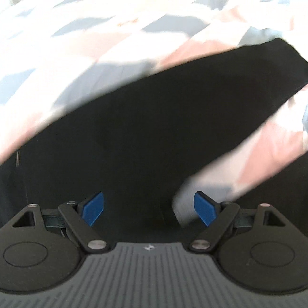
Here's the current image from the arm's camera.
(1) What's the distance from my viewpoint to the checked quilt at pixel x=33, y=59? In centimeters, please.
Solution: Roughly 31.9cm from the viewpoint.
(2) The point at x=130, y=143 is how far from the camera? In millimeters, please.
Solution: The camera is 239mm from the point at x=130, y=143.
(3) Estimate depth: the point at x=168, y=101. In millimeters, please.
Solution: Roughly 266mm from the viewpoint.
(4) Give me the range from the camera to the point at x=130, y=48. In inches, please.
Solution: 13.0in, roughly.
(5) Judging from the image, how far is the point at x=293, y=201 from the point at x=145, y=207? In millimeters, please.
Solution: Roughly 243mm.
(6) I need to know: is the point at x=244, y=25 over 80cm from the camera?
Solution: no
